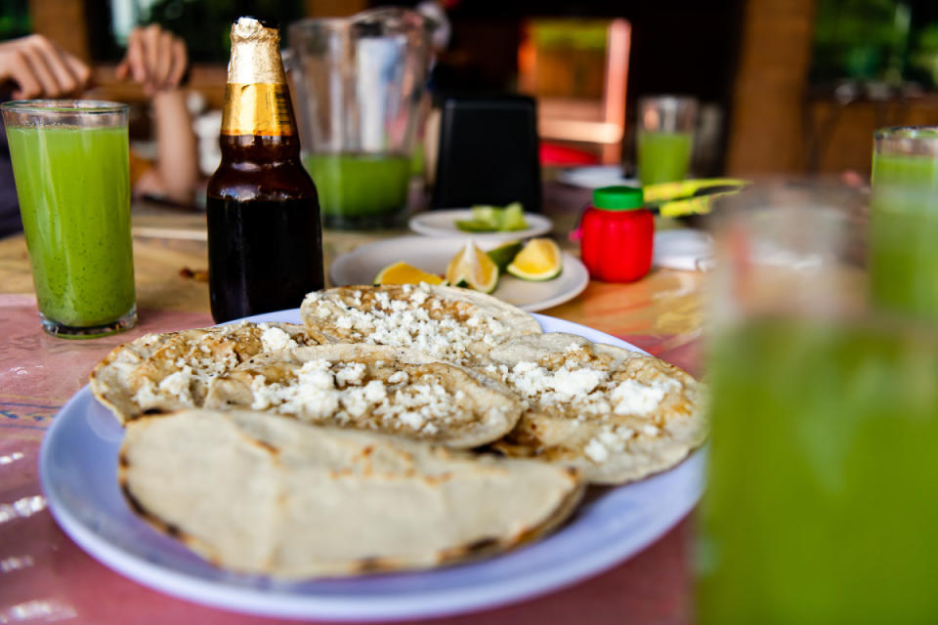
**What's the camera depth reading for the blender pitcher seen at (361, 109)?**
89.8 centimetres

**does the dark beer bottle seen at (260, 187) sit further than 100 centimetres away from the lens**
no

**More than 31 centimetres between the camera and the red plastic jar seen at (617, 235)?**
yes

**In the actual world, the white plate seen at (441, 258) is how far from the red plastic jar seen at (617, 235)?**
13.1 centimetres

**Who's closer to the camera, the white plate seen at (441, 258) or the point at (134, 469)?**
the point at (134, 469)

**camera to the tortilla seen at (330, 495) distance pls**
37.9 centimetres

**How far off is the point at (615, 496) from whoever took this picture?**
40.9 centimetres

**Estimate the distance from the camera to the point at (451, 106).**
87.3 centimetres

